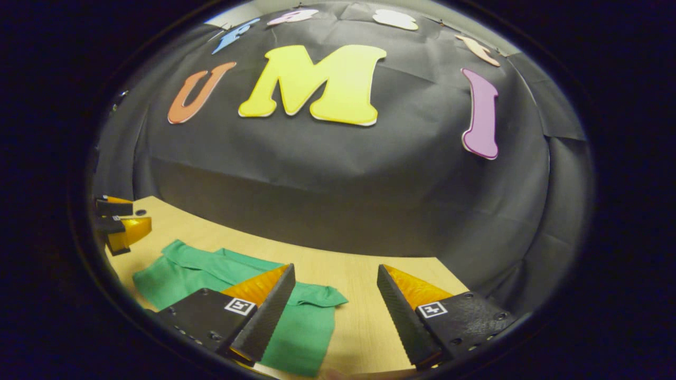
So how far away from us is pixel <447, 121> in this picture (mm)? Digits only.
298
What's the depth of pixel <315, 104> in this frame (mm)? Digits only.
322
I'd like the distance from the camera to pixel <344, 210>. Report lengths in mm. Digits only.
363
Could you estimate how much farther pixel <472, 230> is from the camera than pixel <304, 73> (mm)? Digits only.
48
